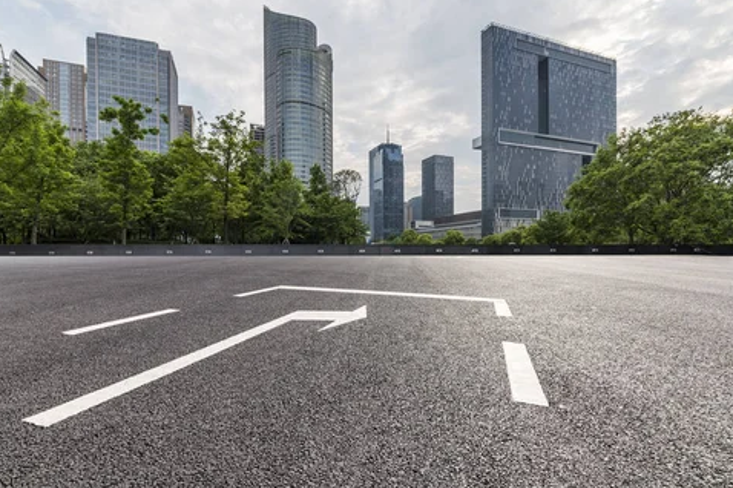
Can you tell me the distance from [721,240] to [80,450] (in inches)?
1574

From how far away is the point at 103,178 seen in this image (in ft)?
111

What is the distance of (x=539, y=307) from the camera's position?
4.73m

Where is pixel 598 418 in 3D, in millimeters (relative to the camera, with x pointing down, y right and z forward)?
(781, 1034, 1757)

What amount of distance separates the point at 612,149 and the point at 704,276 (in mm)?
36659

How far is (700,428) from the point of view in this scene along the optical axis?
65.9 inches

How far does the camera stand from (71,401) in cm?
181

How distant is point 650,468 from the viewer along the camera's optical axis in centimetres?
135

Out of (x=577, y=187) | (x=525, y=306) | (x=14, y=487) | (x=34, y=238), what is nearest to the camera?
(x=14, y=487)

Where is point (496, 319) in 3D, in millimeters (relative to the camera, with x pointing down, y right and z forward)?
(776, 1303, 3965)

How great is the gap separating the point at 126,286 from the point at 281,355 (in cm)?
525

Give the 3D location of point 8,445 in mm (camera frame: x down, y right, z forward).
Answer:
(758, -1346, 1388)

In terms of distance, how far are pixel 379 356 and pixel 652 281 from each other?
7.85 metres

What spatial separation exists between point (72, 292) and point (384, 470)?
247 inches

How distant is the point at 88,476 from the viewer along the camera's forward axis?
120 centimetres

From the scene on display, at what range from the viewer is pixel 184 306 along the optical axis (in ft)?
15.0

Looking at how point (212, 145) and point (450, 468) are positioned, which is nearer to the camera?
point (450, 468)

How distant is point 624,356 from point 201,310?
13.0 feet

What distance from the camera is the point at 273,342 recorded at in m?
2.97

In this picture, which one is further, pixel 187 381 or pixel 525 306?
pixel 525 306

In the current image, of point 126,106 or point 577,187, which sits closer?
point 126,106

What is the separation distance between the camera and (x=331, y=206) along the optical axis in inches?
1955

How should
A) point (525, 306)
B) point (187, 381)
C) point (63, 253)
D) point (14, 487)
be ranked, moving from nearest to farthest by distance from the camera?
point (14, 487)
point (187, 381)
point (525, 306)
point (63, 253)
